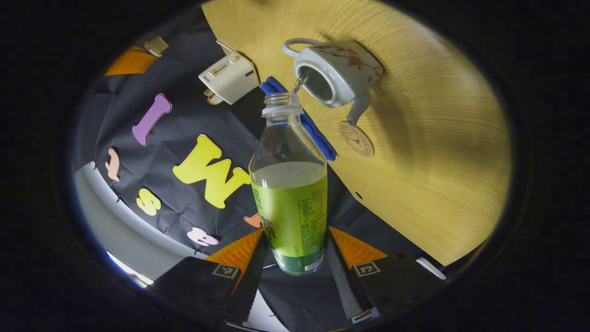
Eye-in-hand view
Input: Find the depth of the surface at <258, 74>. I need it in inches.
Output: 16 inches.
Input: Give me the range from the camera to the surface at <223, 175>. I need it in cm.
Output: 64 centimeters.
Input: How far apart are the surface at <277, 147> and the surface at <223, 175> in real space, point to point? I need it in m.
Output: 0.63 meters.
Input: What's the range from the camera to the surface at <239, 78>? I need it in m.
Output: 0.34 meters.
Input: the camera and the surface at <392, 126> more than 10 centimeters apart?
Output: Yes.
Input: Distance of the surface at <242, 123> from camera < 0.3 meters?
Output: No.
